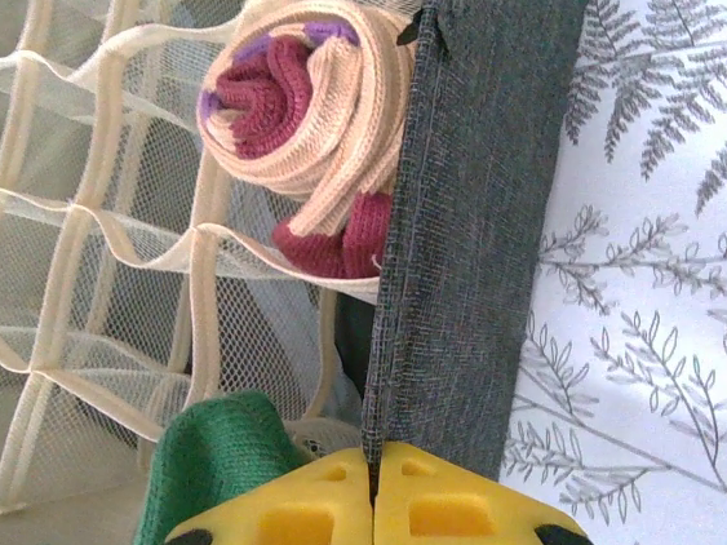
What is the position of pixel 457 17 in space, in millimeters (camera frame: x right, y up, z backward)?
(18, 48, -94)

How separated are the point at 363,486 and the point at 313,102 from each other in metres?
0.076

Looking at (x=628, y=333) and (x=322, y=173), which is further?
(x=628, y=333)

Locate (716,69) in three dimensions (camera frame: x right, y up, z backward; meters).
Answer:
(0.106, 0.061, -0.150)

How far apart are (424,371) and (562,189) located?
0.100m

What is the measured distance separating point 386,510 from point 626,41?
0.551 feet

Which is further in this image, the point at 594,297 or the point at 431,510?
the point at 594,297

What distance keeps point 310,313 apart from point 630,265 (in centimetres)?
11.1

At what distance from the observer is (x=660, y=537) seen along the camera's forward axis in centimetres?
14.0

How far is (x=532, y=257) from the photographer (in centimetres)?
16.5

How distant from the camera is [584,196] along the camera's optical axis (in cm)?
16.5

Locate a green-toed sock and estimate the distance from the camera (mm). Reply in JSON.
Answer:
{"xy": [220, 473], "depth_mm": 107}

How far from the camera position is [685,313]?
0.145 m

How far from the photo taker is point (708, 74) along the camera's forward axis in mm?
150

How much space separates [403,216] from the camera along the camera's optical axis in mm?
87

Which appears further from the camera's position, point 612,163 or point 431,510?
point 612,163

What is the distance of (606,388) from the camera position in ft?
0.503

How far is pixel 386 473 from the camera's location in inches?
3.06
